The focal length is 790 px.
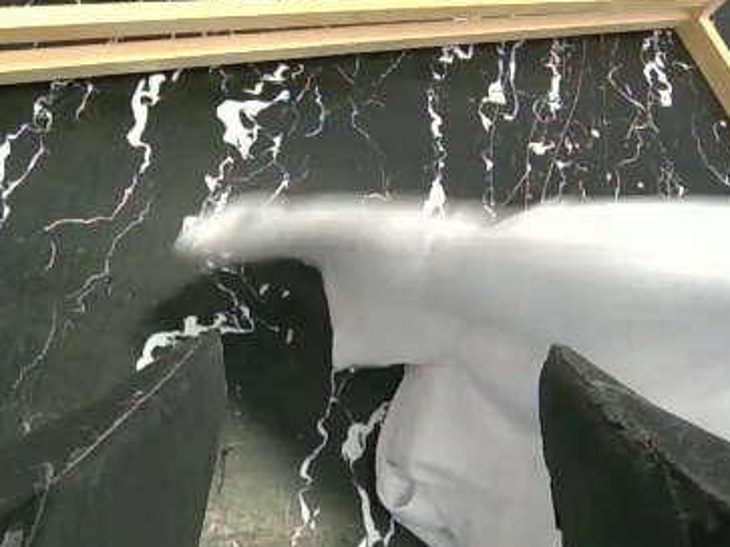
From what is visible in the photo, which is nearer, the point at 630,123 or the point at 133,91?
the point at 133,91

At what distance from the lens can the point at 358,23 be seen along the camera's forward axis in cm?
48.5

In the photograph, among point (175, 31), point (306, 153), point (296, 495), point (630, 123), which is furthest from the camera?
point (630, 123)

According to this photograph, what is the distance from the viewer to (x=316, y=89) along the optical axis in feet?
1.593

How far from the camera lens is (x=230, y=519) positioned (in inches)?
14.21

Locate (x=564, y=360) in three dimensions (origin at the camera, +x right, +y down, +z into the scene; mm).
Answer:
(33, 14, 130)

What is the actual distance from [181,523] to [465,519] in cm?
27.8

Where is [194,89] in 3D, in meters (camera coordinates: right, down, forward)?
(-0.098, -0.106, 0.453)

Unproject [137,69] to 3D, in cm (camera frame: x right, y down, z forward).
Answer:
(-12.7, -11.4, 44.0)

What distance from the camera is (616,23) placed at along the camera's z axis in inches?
23.56

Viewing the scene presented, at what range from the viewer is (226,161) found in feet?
1.445

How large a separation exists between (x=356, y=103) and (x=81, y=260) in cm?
19.6

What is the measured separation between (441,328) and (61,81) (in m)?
0.245

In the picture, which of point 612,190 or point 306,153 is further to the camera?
point 612,190

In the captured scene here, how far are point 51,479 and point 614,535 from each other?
67mm

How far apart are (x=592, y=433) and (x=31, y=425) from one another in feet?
0.993

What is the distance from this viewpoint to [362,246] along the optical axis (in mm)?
356

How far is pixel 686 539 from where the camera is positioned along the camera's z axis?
0.244ft

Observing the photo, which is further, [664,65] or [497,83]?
[664,65]

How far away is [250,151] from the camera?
17.68 inches

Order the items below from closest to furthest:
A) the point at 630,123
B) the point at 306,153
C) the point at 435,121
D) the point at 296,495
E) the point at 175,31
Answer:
the point at 296,495, the point at 175,31, the point at 306,153, the point at 435,121, the point at 630,123

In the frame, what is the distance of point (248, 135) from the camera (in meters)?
0.453

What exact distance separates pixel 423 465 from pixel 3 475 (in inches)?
12.15
